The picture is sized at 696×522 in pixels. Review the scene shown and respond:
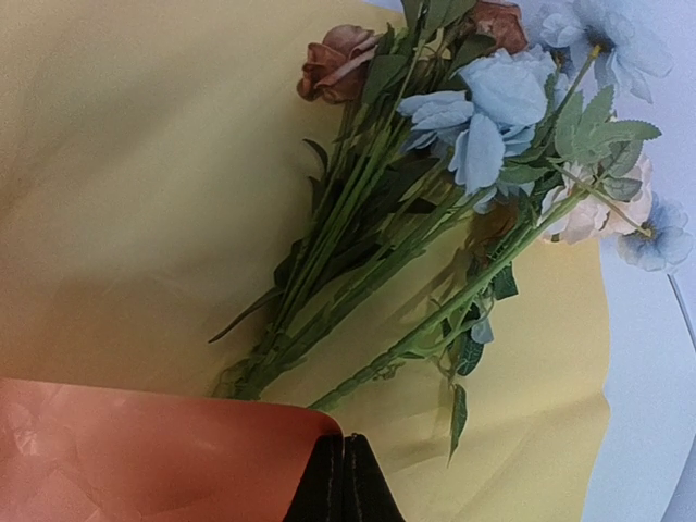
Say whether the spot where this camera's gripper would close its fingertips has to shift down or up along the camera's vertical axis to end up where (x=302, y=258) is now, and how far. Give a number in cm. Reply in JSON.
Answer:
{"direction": "up", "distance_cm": 5.3}

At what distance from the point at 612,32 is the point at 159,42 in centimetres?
24.6

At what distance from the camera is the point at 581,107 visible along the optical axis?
163 millimetres

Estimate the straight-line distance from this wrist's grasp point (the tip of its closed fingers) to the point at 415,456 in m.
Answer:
0.114

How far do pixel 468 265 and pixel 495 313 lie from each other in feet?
0.120

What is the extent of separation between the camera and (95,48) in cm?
15.0

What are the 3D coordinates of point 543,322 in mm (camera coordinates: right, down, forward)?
(139, 42, 230)

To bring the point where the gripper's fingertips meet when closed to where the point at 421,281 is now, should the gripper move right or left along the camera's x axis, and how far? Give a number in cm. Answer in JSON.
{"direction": "right", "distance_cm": 4.1}

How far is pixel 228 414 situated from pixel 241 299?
7.3 cm

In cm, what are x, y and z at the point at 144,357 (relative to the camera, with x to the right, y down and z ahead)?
(-8.6, 4.2, 14.6)

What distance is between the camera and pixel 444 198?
0.181 metres

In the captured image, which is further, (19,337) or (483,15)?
(483,15)

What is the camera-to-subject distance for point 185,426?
103 mm

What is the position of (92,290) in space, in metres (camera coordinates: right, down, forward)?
(-0.110, 0.013, 0.142)

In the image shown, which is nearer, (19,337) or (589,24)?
(19,337)

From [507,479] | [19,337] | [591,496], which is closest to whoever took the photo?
[19,337]

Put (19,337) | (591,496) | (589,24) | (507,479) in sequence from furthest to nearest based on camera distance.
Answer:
(591,496), (507,479), (589,24), (19,337)

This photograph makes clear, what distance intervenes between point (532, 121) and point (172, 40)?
18.6 centimetres

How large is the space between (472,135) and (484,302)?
9.9 centimetres

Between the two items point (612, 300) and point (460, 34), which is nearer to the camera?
point (460, 34)

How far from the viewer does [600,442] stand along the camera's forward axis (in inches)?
9.75

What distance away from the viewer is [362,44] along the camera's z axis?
0.535ft

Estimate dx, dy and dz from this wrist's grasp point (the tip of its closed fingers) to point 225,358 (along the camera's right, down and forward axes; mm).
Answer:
(-54, -8, 65)

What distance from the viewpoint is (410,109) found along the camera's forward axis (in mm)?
157

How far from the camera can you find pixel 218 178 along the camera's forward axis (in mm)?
168

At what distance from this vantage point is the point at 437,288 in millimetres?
200

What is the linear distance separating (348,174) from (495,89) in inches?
3.03
